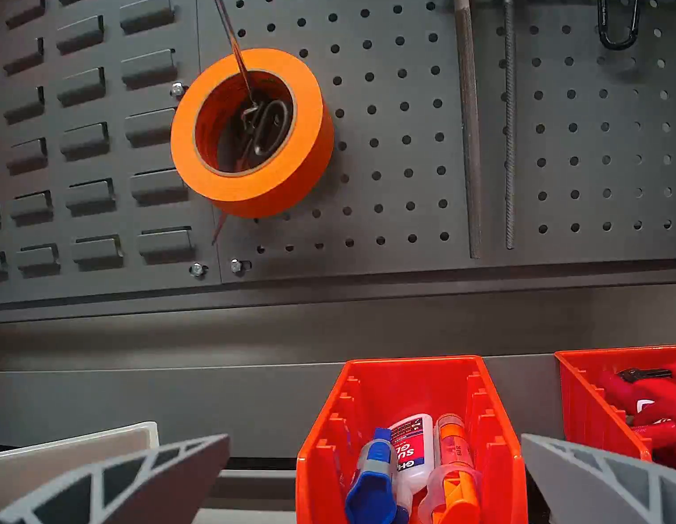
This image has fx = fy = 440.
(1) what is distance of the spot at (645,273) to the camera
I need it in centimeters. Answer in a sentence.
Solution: The distance from the camera to the spot at (645,273) is 31.6 centimeters.
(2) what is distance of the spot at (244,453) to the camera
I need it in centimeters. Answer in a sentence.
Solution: The distance from the camera to the spot at (244,453) is 35.8 centimeters.
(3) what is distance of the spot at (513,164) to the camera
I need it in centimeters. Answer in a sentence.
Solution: The distance from the camera to the spot at (513,164) is 31.7 centimeters.
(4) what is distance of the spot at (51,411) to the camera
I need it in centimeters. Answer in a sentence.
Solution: The distance from the camera to the spot at (51,411) is 39.2 centimeters.
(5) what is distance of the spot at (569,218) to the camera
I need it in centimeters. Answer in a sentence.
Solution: The distance from the camera to the spot at (569,218) is 32.2 centimeters.
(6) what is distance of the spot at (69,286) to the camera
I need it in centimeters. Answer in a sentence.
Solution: The distance from the camera to the spot at (69,286) is 41.1 centimeters.
